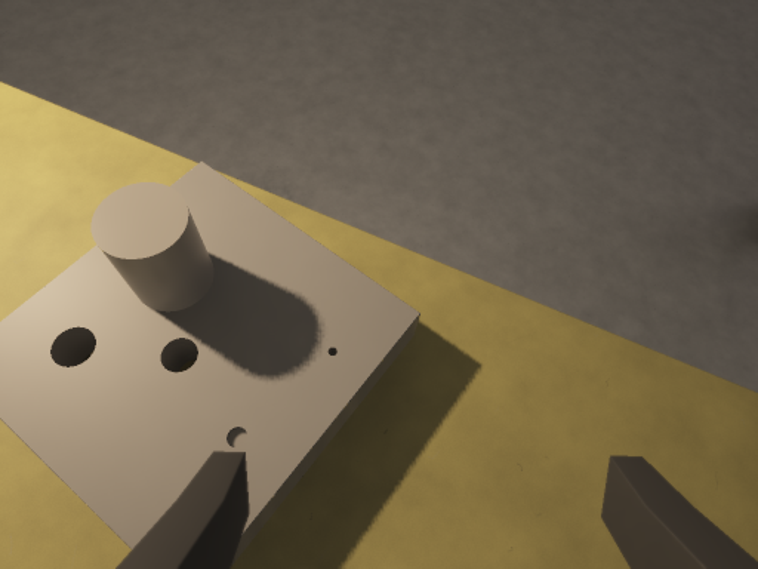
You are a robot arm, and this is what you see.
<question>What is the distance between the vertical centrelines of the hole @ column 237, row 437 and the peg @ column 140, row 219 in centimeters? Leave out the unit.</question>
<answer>12.3</answer>
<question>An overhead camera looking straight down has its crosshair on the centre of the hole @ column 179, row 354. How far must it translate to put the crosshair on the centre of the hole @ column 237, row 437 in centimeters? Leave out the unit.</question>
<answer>6.7</answer>
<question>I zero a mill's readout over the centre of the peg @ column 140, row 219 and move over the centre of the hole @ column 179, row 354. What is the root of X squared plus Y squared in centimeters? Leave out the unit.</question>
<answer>5.9</answer>
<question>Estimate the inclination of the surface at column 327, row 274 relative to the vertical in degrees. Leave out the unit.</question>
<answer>90</answer>
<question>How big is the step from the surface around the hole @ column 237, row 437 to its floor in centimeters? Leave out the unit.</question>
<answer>0.4</answer>
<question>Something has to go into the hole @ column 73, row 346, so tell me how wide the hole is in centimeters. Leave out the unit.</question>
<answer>2.8</answer>
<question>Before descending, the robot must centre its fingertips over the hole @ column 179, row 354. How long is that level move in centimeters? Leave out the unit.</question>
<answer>16.5</answer>
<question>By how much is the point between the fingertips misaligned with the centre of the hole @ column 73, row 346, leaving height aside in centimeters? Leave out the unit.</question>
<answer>22.3</answer>
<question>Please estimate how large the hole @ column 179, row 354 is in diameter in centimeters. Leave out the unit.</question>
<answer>2.4</answer>
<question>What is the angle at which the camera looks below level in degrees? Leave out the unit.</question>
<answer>62</answer>
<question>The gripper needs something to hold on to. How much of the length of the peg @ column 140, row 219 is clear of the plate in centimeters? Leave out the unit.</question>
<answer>6.9</answer>
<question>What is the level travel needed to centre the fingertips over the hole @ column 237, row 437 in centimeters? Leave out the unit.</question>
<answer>9.9</answer>
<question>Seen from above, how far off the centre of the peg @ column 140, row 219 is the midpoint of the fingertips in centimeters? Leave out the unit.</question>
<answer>21.5</answer>
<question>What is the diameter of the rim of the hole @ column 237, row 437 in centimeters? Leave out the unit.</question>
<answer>1.2</answer>
